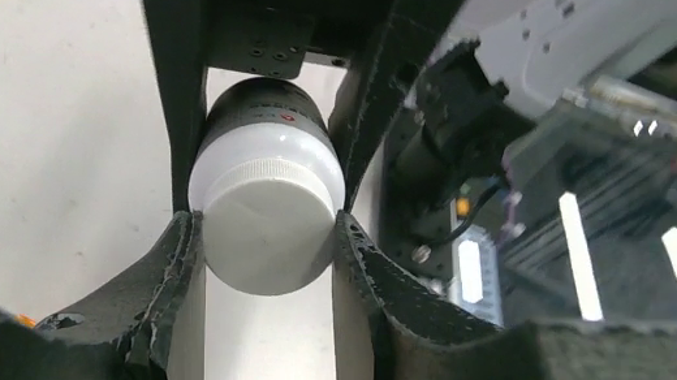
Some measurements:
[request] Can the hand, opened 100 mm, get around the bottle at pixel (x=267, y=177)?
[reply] yes
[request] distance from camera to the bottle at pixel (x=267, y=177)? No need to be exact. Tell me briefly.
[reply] That's 137 mm.
